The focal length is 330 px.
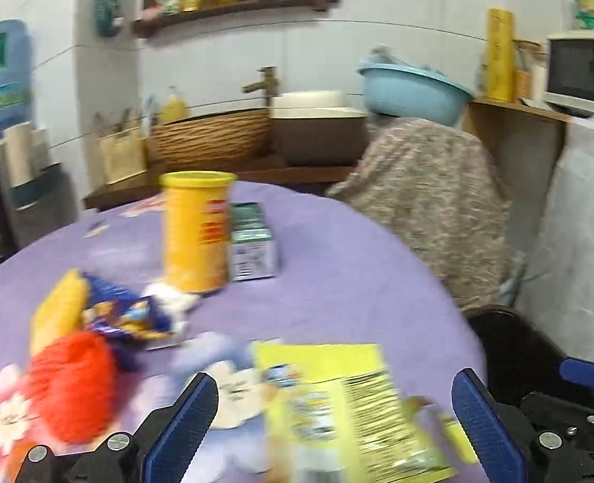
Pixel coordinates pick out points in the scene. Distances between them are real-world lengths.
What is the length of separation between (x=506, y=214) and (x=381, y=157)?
1.548 ft

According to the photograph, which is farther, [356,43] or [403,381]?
[356,43]

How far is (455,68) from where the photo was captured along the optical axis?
103.4 cm

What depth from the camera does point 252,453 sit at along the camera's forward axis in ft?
0.547

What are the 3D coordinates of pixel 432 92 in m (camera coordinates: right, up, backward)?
(0.339, 0.402, -0.743)

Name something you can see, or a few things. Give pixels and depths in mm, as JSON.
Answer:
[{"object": "lilac flowered tablecloth", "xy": [345, 269], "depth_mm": 340}, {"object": "small green carton", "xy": [254, 242], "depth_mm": 323}, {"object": "dark trash bin", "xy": [520, 349], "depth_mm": 461}, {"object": "flat yellow snack packet", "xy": [334, 423], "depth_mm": 179}, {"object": "red crumpled ball", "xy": [71, 389], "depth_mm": 167}, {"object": "blue-and-yellow wrapper", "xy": [121, 314], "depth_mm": 242}]

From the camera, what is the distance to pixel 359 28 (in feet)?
3.296

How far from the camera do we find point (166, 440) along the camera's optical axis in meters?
0.070

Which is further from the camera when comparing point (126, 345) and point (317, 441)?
point (126, 345)

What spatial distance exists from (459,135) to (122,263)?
2.599ft

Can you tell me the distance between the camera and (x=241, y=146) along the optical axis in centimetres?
84.4

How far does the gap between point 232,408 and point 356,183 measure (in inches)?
26.07

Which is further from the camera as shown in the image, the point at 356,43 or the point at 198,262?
the point at 356,43

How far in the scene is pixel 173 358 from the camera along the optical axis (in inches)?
9.63

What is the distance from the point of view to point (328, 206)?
45.6cm

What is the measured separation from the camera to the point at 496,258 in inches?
33.57

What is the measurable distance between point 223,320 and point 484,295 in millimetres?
896

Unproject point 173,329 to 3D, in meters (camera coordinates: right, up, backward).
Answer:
(-0.110, -0.073, -0.264)
